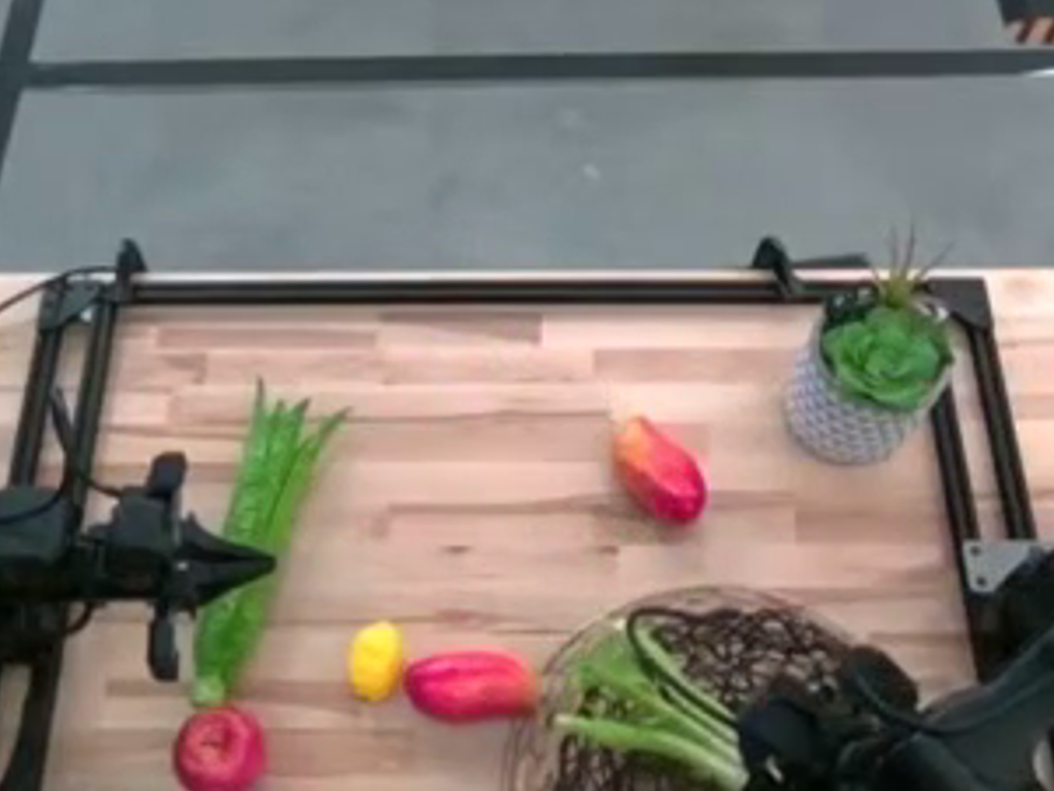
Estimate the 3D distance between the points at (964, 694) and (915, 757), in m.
0.05
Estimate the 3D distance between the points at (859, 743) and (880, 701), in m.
0.08
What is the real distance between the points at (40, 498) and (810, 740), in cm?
57.5
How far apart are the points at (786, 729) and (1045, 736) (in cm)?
17.6
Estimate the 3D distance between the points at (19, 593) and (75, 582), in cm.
4.3
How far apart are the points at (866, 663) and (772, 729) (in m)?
0.11
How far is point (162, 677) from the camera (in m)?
0.88
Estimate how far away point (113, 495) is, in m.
0.87
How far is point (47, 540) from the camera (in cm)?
80.8
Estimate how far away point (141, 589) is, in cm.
89.6
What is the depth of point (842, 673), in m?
0.82
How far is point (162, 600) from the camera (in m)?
0.90
